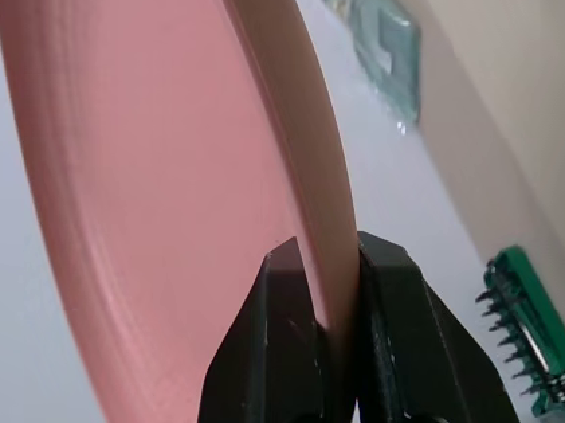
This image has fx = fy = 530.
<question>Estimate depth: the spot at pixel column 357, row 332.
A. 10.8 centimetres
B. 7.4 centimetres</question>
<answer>B</answer>
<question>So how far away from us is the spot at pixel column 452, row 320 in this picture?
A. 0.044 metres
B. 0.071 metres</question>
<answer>B</answer>
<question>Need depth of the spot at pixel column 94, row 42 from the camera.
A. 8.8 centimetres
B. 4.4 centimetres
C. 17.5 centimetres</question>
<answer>C</answer>
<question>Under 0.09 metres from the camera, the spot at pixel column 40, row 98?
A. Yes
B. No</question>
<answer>B</answer>
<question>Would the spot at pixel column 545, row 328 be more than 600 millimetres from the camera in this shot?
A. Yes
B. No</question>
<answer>B</answer>
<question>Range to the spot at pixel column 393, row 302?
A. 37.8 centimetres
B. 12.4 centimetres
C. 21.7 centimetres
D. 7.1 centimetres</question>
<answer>D</answer>
